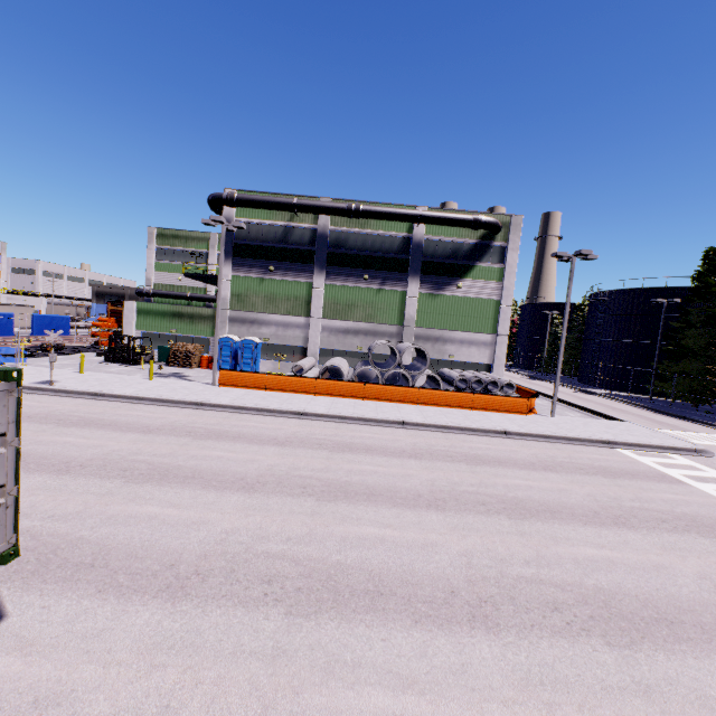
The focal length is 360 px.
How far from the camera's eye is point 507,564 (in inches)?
288

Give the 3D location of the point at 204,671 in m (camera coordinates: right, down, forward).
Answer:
(-1.95, 3.97, 4.53)

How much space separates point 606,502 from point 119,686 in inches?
482

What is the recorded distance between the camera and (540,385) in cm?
4250

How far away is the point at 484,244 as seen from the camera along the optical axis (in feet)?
99.1

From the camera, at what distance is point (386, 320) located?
3073 cm

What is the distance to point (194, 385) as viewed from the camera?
2162 centimetres

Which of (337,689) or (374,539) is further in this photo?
(374,539)

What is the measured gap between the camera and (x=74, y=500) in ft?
26.9

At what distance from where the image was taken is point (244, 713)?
4098 mm

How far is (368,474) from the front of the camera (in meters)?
11.2

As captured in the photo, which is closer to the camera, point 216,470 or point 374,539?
point 374,539

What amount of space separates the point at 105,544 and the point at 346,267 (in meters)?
26.4

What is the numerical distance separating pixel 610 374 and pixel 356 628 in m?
49.2

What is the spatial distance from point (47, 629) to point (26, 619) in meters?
0.43

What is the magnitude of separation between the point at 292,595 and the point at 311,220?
2890 cm

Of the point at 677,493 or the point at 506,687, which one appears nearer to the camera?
the point at 506,687

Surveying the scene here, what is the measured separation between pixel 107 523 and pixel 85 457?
429cm

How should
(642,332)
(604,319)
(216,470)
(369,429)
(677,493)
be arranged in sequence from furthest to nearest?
(604,319) > (642,332) > (369,429) > (677,493) > (216,470)

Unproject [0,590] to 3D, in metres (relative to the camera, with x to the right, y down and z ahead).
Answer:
(-5.50, 3.57, 5.50)

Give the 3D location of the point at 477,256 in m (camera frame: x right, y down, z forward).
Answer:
(10.10, -8.58, 30.34)

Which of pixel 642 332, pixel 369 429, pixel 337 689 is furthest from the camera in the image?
pixel 642 332

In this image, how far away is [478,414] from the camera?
2081cm
